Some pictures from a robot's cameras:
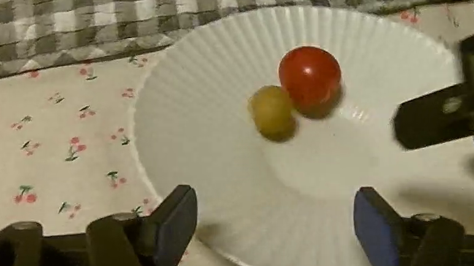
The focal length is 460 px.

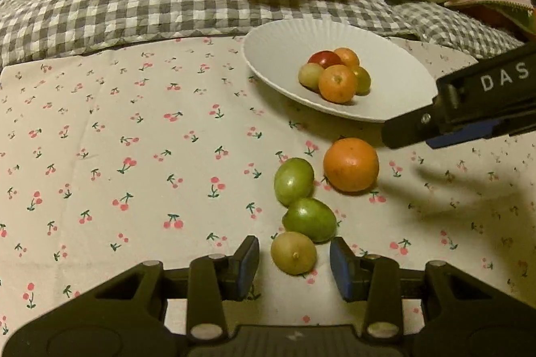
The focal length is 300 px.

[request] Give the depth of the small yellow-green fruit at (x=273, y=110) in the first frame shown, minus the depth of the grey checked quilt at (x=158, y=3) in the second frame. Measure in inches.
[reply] -2.6 in
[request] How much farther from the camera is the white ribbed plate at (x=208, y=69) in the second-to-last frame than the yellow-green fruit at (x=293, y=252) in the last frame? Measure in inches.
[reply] 4.4 in
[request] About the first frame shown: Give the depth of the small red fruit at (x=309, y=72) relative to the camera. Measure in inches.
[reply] 10.4 in
